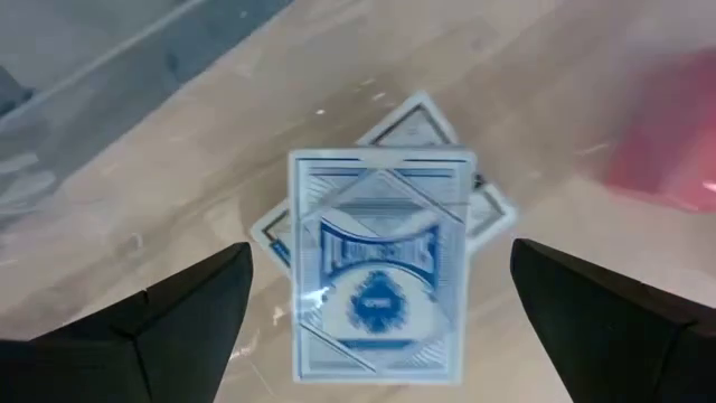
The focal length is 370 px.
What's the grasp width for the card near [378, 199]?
6.2 centimetres

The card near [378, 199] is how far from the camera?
12.5 centimetres

